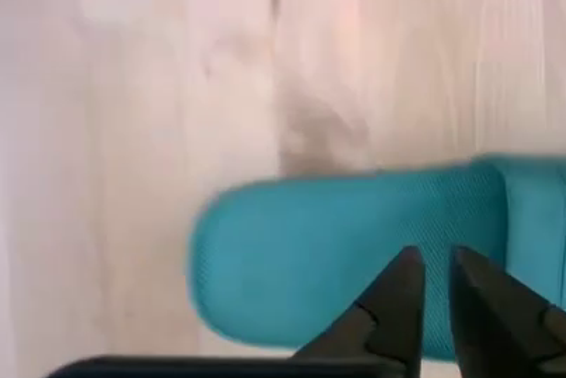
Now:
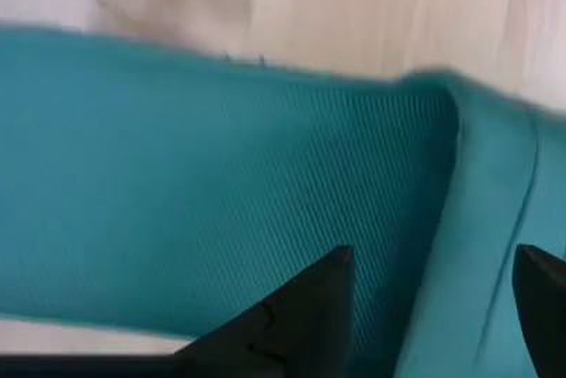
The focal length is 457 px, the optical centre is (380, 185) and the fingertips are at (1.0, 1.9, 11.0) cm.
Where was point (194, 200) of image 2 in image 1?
[355, 264]
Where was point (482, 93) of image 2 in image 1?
[519, 163]
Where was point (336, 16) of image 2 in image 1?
[421, 124]
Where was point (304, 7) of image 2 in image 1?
[400, 124]
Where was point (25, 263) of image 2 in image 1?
[275, 316]
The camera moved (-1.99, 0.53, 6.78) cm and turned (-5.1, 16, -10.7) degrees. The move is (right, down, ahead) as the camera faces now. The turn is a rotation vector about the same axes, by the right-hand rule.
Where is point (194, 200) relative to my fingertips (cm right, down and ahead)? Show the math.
Same point in image 1: (355, 264)
Lens distortion: small
With the camera's turn undone = (355, 264) rotated by (5.1, -16, 10.7) degrees = (212, 207)
Parallax in x = 212 − 194 = 18 px
Pixels from centre = 212 − 380 = -168 px
Depth = (focal length × move right − pixels from centre × move ahead) ÷ parallax = (457 × (-1.99) − (-168) × 6.78) ÷ 18 = (-909.43 − (-1139.04)) ÷ 18 = 229.61 ÷ 18 = 12.8 cm
Right of the camera = (x − centre x) × depth ÷ focal length = (194 − 380) × 12.8 ÷ 457 = -5.2 cm
Down from the camera = (y − centre y) × depth ÷ focal length = (200 − 185) × 12.8 ÷ 457 = 0.4 cm
From the fingertips = (right, down, depth) − fingertips = (-5.2, 0.4, 12.8) − (1.0, 1.9, 11.0) = (-6.2, -1.5, 1.8) cm
Between the fingers? no
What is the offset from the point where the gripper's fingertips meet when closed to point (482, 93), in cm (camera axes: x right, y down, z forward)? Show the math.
Same point in image 1: (519, 163)
Lens distortion: small
With the camera's turn undone = (519, 163) rotated by (5.1, -16, 10.7) degrees = (394, 137)
Parallax in x = 394 − 482 = -88 px
Pixels from centre = 394 − 380 = 14 px
Depth = (focal length × move right − pixels from centre × move ahead) ÷ parallax = (457 × (-1.99) − 14 × 6.78) ÷ (-88) = (-909.43 − 94.92) ÷ (-88) = -1004.35 ÷ (-88) = 11.4 cm
Right of the camera = (x − centre x) × depth ÷ focal length = (482 − 380) × 11.4 ÷ 457 = 2.5 cm
Down from the camera = (y − centre y) × depth ÷ focal length = (93 − 185) × 11.4 ÷ 457 = -2.3 cm
From the fingertips = (right, down, depth) − fingertips = (2.5, -2.3, 11.4) − (1.0, 1.9, 11.0) = (1.5, -4.2, 0.4) cm
Between the fingers? no
